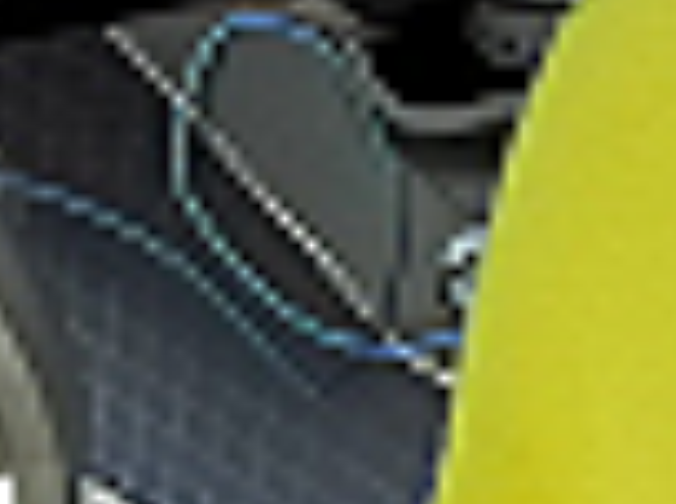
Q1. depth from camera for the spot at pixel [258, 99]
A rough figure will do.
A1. About 62 centimetres from the camera.

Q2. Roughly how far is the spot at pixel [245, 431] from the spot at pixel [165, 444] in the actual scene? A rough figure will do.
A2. Approximately 12 centimetres.

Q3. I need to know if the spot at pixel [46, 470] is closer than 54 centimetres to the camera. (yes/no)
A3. No

